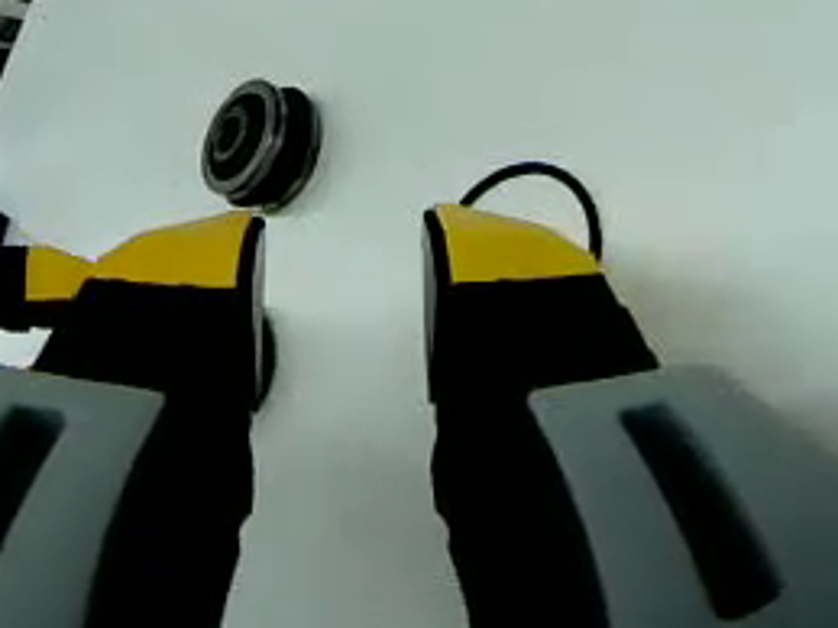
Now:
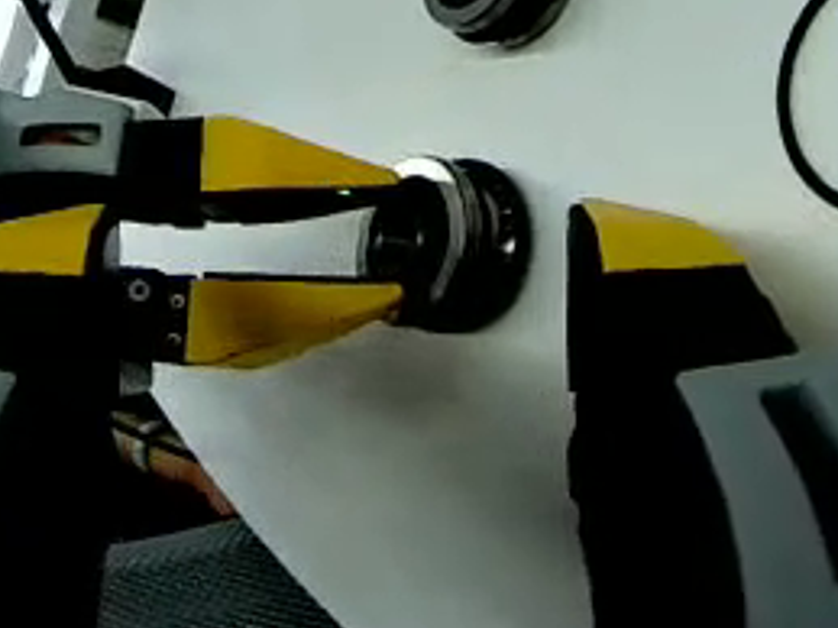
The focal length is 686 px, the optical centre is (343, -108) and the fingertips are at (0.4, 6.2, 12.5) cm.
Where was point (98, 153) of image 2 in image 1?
out of view
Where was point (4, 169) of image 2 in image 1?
out of view
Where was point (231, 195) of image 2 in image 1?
[45, 304]
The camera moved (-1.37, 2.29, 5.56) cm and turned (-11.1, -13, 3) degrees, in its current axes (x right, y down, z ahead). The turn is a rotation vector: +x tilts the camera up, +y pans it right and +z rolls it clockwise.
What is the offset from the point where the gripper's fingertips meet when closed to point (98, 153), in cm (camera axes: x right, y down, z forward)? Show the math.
In image 1: out of view, so can't triangulate
Depth by eye ≈ 15.7 cm
Right of the camera ≈ -6.2 cm
Down from the camera ≈ 6.6 cm
From the fingertips = (right, down, depth) - fingertips = (-6.2, 6.6, 15.7) - (0.4, 6.2, 12.5) = (-6.6, 0.4, 3.2) cm
If I closed now, would that point be between the fingertips? no
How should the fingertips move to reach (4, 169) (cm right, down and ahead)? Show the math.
In image 1: out of view, so can't triangulate
Depth by eye ≈ 15.4 cm
Right of the camera ≈ -8.9 cm
Down from the camera ≈ 7.3 cm
From the fingertips = (right, down, depth) - fingertips = (-8.9, 7.3, 15.4) - (0.4, 6.2, 12.5) = (-9.3, 1.1, 2.9) cm
If I closed now, would that point be between the fingertips? no
